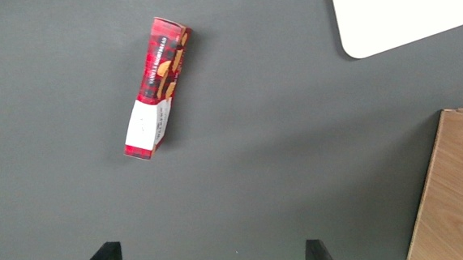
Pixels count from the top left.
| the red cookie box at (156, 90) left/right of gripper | left |
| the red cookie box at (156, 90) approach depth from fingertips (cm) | 32.3 |
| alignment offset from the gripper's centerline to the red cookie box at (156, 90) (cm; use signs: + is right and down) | (-10.4, -7.7) |
